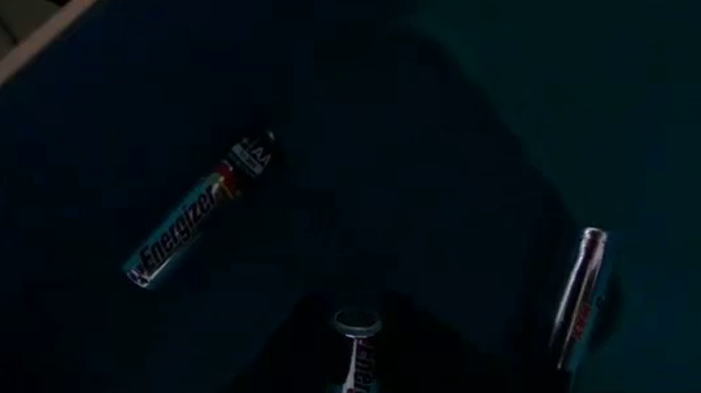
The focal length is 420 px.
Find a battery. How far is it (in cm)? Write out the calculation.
Location: (252, 154)
Edge pixels: (132, 282), (273, 133)
Size in pixels = √((273 − 132)² + (282 − 133)²) = 205 px
Physical size ≈ 5.2 cm
Distance = focal length × physical size / size in pixels = 420 × 5.2 / 205 = 10.7 cm
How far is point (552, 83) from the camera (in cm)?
11.0
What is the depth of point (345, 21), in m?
0.109
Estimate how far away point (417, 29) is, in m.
0.109
